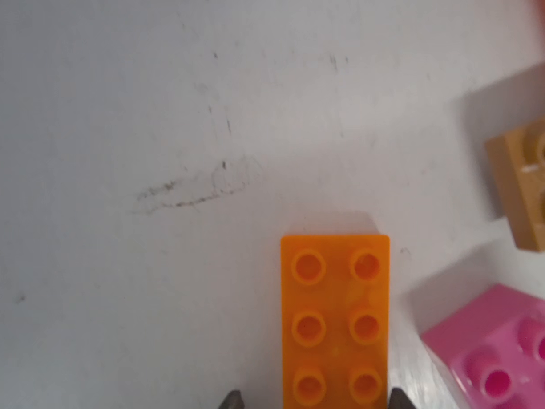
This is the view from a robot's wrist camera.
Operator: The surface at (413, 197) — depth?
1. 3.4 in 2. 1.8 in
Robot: 1
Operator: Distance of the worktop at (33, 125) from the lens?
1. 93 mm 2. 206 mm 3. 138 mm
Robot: 1
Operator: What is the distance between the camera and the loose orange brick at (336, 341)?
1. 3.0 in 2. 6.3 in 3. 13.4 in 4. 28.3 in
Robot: 1
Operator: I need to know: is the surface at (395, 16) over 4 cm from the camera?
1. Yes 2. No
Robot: 1
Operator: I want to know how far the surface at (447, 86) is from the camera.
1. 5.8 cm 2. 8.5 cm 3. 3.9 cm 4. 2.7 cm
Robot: 2
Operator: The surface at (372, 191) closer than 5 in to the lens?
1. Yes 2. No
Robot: 1
